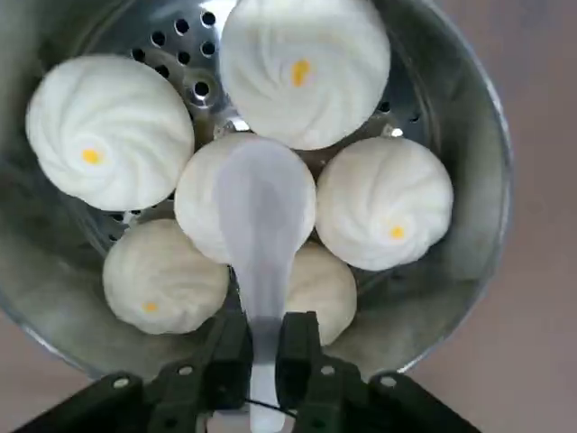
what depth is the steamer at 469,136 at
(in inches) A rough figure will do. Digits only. 6
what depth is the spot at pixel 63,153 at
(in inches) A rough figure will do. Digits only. 6
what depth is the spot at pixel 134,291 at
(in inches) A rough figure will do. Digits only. 8
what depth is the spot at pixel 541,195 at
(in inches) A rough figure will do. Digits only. 15
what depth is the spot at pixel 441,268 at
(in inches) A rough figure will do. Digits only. 8
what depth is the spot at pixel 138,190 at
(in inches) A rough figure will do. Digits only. 7
